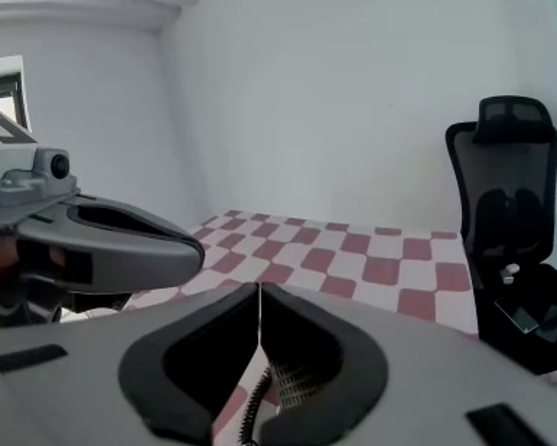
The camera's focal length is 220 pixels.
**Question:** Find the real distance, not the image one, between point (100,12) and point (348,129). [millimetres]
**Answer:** It's about 1633 mm.

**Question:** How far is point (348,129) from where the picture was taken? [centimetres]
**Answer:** Roughly 98.8 cm from the viewpoint.

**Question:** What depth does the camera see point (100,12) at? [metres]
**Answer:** Depth: 0.652 m.

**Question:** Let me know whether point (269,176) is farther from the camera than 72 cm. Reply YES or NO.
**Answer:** YES.

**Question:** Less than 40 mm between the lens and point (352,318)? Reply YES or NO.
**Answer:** NO.

